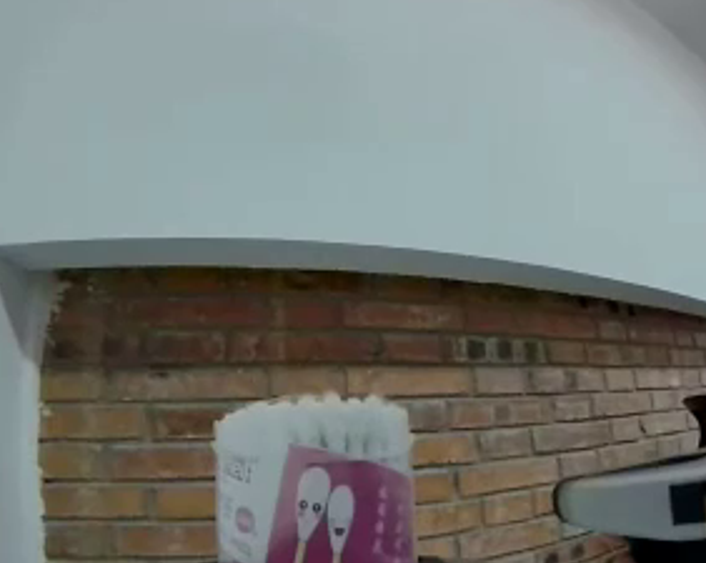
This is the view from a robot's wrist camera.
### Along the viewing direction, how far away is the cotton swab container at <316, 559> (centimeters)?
about 6.0 centimeters

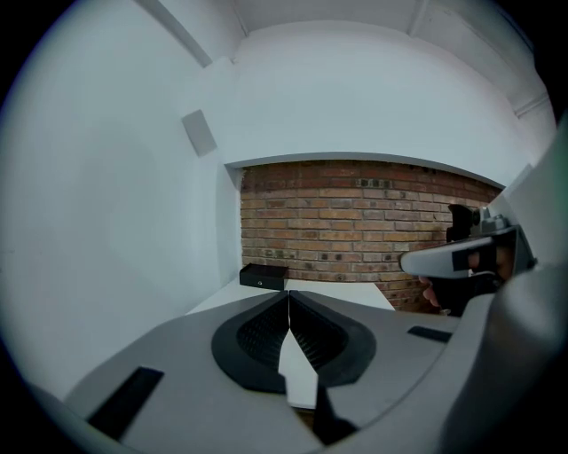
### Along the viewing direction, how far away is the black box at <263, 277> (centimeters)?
about 64.1 centimeters

